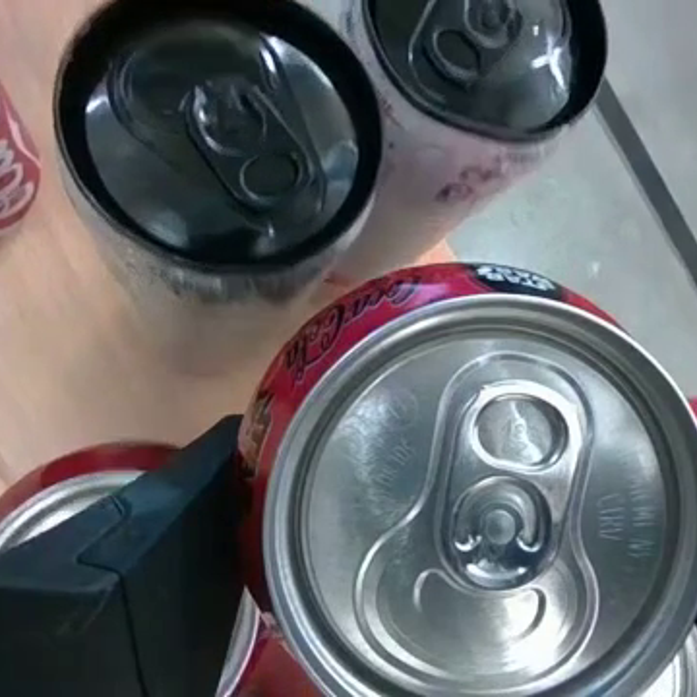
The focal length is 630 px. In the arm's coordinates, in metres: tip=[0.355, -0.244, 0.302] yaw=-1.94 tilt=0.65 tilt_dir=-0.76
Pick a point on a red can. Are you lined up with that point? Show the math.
Red can: at (486, 483)
Spot straight below the gripper: (470, 450)
Error right in the image: about -0.011 m, after correcting for the viewing angle (in raw pixels, the point is right of the landing spot)
Error up in the image: about -0.007 m
Image right, in the arm's axes = (cos(yaw), sin(yaw)) = (cos(-1.94), sin(-1.94)) = (-0.361, -0.933)
Image up, in the arm's axes = (-sin(yaw), cos(yaw)) = (0.933, -0.361)
Move = error right * image right + error up * image up = -0.011 * (-0.361, -0.933) + (-0.007) * (0.933, -0.361) = (-0.003, 0.013) m
Goal = tip + move = (0.355, -0.244) + (-0.003, 0.013) = (0.352, -0.231) m
Distance to move = sqrt((-0.003)^2 + 0.013^2) = 0.013 m
Lined up (within 0.02 m)? 0.013 < 0.02, so yes
